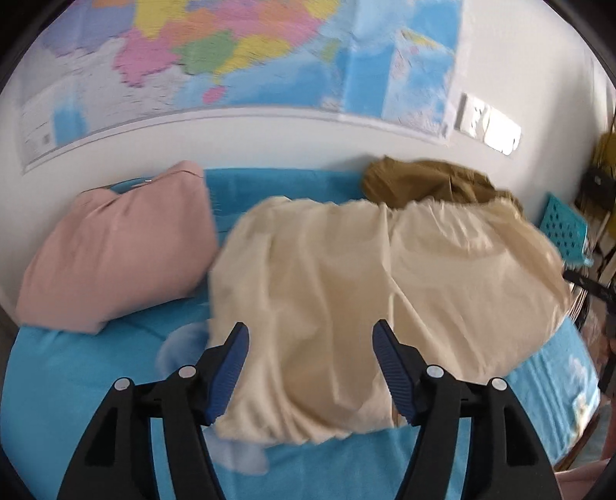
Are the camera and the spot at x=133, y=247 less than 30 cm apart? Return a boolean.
True

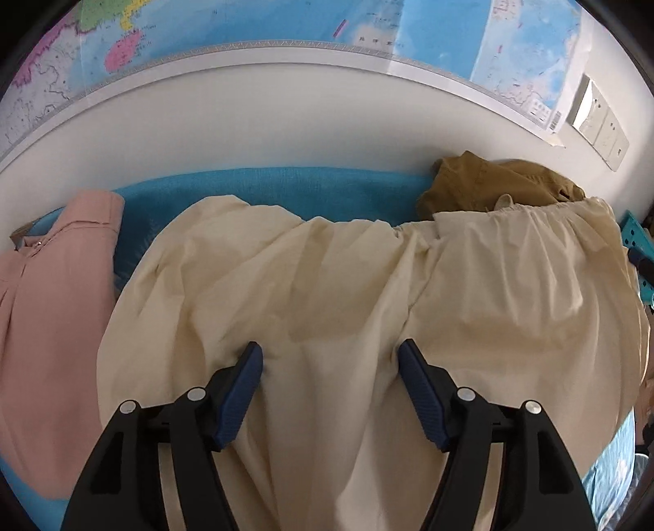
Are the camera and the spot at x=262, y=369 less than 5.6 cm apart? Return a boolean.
False

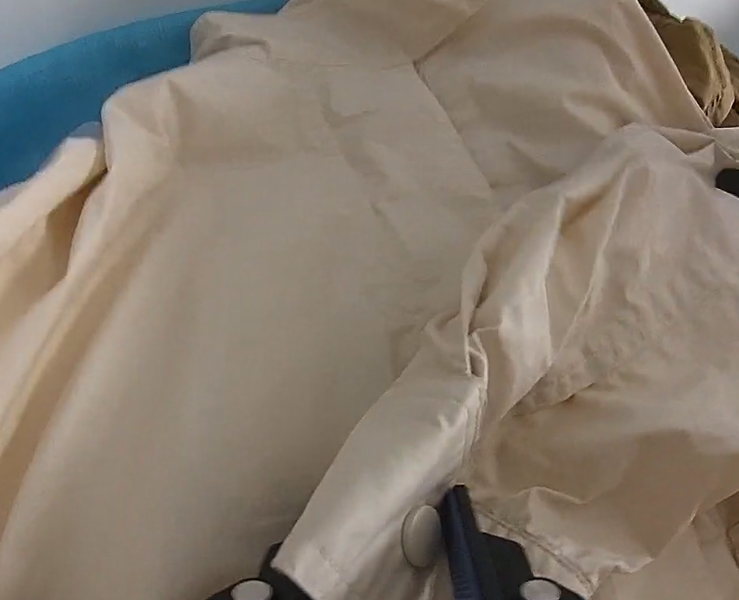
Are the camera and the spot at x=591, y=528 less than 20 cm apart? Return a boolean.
True

